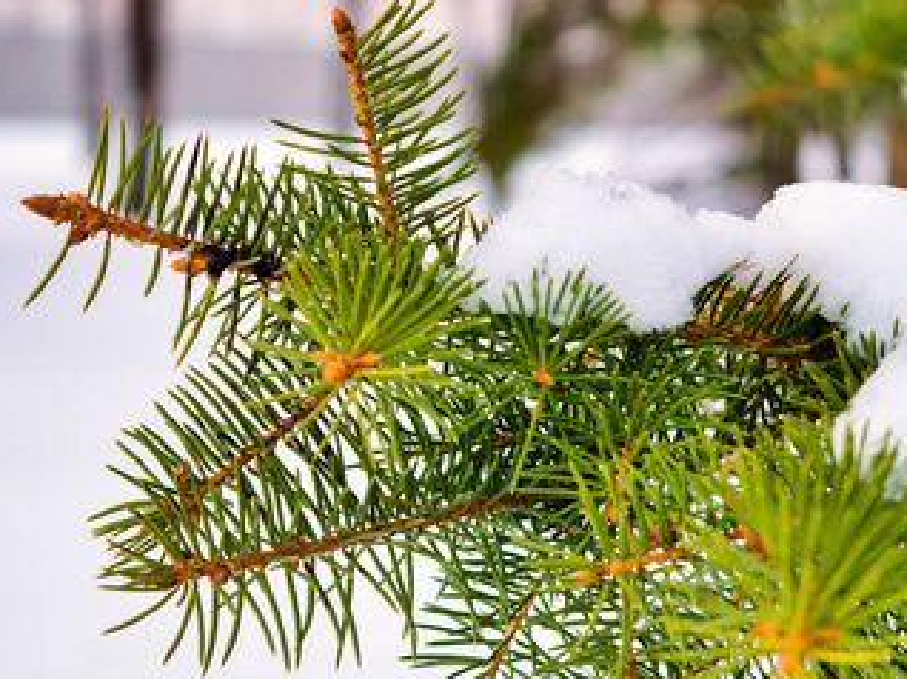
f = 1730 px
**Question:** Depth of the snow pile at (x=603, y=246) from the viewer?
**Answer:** Approx. 47.1 cm

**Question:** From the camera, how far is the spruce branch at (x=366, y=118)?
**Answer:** Approx. 48.3 cm

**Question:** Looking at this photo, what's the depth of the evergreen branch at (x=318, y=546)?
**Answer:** Approx. 47.5 cm

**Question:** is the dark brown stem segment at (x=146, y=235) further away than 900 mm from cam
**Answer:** No

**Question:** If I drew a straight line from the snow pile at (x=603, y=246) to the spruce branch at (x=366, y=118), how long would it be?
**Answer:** Approx. 7.7 cm

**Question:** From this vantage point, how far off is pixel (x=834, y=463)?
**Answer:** Approx. 39.7 cm

